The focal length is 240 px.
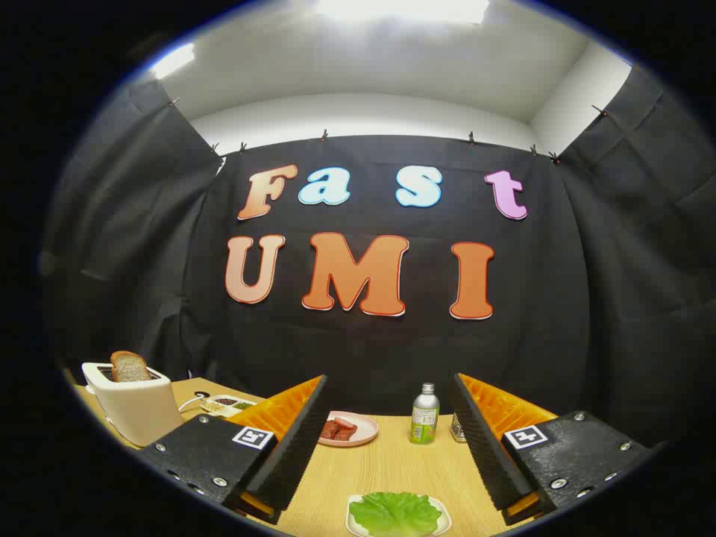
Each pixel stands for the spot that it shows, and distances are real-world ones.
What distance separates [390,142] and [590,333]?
1.467 metres

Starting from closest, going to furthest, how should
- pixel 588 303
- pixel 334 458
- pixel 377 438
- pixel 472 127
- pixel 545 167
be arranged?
pixel 334 458 < pixel 377 438 < pixel 588 303 < pixel 545 167 < pixel 472 127

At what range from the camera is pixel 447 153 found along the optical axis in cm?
109.6

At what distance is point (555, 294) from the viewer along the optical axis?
752 millimetres

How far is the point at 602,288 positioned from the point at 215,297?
1.733 m

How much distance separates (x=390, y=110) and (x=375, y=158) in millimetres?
1243

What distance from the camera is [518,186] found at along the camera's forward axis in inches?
38.34

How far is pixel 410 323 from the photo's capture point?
2.630 ft

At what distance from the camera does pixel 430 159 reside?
1.083 meters

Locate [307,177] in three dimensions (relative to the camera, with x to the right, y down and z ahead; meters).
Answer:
(-0.261, -0.513, 1.118)

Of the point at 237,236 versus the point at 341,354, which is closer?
the point at 341,354

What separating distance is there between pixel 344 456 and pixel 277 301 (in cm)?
67.6

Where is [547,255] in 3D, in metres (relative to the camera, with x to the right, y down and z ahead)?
(0.806, -0.076, 0.827)

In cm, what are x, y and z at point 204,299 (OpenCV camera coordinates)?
(-74.7, 15.7, 100.7)

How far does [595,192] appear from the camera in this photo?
29.45 inches

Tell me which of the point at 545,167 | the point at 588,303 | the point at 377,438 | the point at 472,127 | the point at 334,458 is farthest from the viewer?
the point at 472,127

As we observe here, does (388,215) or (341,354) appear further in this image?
(388,215)

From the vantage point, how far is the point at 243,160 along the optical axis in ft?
4.202

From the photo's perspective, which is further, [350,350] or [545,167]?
[545,167]

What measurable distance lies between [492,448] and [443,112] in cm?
259.3

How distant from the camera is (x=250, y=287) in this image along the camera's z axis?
95.6 cm

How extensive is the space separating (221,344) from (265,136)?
1869 mm

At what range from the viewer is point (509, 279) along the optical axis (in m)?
0.814
